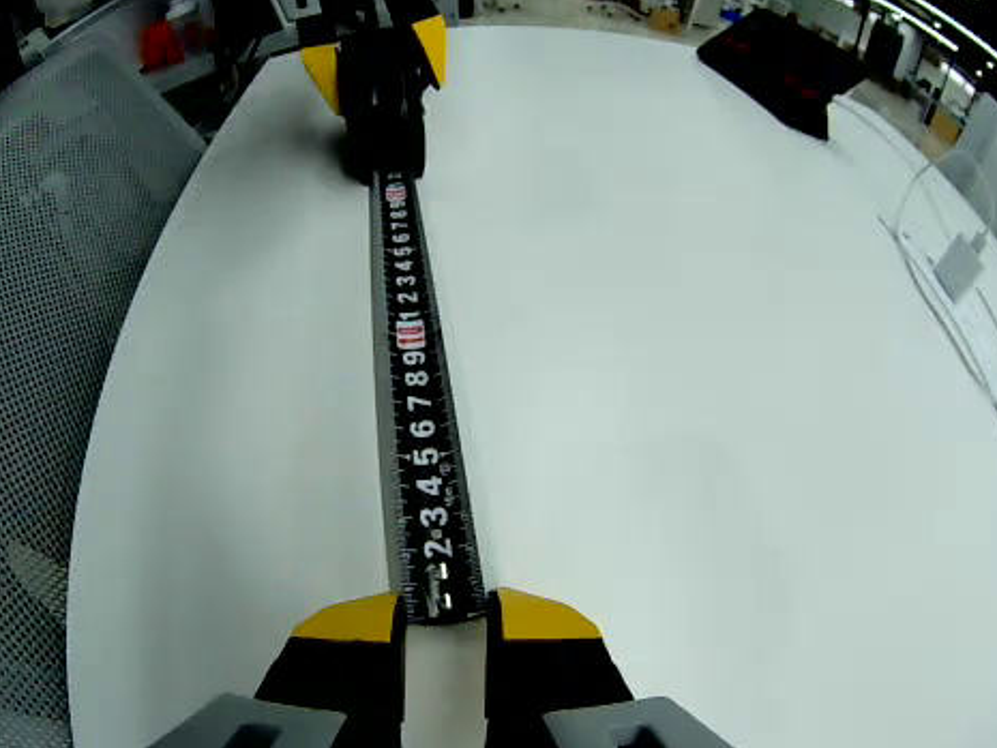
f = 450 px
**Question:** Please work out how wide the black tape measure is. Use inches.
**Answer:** For the black tape measure, the width is 1.0 in.

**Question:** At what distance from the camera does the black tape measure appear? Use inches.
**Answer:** The z-distance from the camera to the black tape measure is 4.8 in.

